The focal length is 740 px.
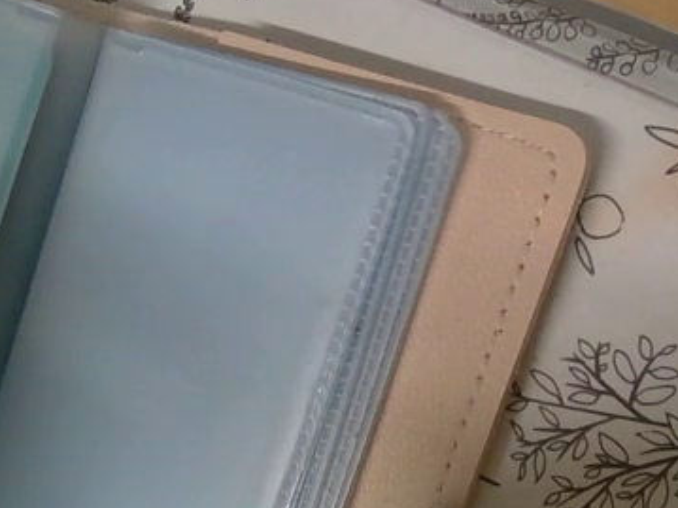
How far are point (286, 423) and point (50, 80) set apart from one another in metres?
0.065

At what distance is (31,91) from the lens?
11.9 cm

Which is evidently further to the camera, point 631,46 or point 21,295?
point 21,295

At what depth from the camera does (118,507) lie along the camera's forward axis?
10.8 centimetres

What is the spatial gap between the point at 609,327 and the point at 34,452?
8.9 cm

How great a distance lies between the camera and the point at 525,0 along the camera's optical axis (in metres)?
0.094

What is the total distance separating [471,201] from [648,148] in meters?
0.022

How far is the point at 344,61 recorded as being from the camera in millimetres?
109

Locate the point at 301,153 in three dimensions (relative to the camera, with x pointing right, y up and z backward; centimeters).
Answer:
(-0.5, 1.3, -9.8)

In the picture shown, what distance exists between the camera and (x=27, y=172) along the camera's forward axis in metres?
0.120

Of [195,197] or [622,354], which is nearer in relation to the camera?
[622,354]

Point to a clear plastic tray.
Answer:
(624, 21)

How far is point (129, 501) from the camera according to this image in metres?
0.107

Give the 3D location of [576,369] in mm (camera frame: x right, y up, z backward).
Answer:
(29, -14, -87)

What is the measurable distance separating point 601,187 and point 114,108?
0.238ft

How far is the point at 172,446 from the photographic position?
0.339 feet

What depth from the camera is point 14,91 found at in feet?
0.396
